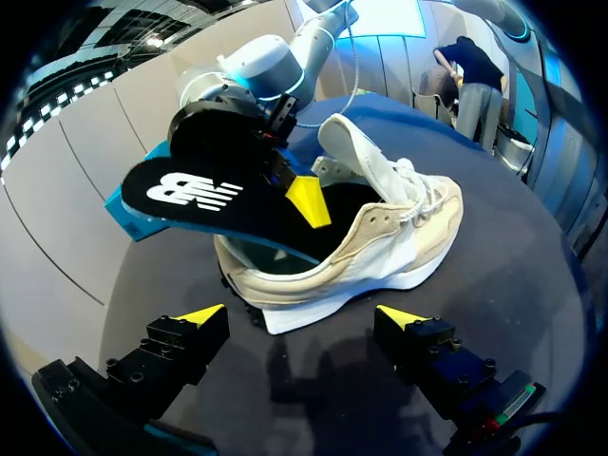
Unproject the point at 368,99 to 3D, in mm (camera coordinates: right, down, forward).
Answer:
(287, -581, 700)

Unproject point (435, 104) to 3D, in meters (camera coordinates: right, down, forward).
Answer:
(1.204, -1.153, 1.237)

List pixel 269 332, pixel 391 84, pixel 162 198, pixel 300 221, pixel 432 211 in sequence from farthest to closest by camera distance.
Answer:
pixel 391 84, pixel 269 332, pixel 432 211, pixel 300 221, pixel 162 198

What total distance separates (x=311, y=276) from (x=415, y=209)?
0.321 feet

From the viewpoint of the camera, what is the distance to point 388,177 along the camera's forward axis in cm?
12.5

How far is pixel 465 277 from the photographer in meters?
0.172

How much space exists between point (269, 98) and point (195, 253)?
0.270 metres

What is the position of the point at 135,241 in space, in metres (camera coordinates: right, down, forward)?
(-0.448, 0.024, 0.403)

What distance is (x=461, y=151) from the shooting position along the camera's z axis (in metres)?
0.327

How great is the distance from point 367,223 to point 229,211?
89mm

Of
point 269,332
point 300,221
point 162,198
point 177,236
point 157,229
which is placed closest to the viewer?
point 162,198

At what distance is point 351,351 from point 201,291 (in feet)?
0.691

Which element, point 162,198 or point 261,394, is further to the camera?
point 261,394

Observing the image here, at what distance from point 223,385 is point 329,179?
0.800ft

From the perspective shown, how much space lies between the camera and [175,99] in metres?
1.664

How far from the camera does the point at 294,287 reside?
13.9cm

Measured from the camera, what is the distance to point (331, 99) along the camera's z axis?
0.800m

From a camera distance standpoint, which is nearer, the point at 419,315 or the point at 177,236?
the point at 419,315

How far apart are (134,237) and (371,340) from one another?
55.2 cm

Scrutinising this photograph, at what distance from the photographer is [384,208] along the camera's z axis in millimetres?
132

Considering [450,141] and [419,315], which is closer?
[419,315]

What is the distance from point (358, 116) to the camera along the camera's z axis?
555 mm

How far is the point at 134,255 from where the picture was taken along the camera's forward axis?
0.364 meters
